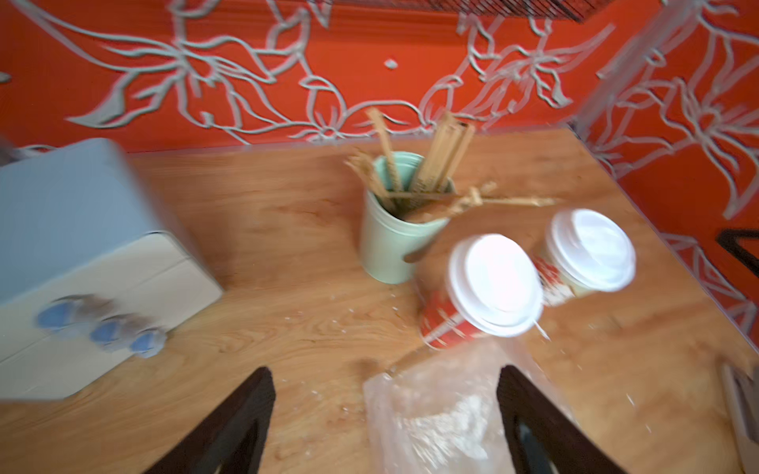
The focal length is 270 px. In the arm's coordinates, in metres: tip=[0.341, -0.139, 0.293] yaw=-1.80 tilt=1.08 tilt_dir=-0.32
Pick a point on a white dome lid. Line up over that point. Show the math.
White dome lid: at (589, 244)
Going straight down, the gripper lands at: (346, 410)
Offset right in the picture ≈ 0.224 m
Offset up in the picture ≈ 0.127 m
Picture right, in the arm's axes = (cos(yaw), sin(yaw)) = (cos(-1.80), sin(-1.80)) = (-0.227, -0.974)
Picture up, in the arm's axes = (-sin(yaw), cos(yaw)) = (0.974, -0.227)
Move = offset right × picture right + offset up × picture up = 0.224 × (-0.227, -0.974) + 0.127 × (0.974, -0.227) = (0.073, -0.247) m
Goal = tip + move = (0.341, -0.139) + (0.073, -0.247) = (0.414, -0.386) m
Distance to move = √(0.073² + (-0.247)²) = 0.258 m
Lined up before the move (within 0.02 m)? 0.258 ≥ 0.02, so no
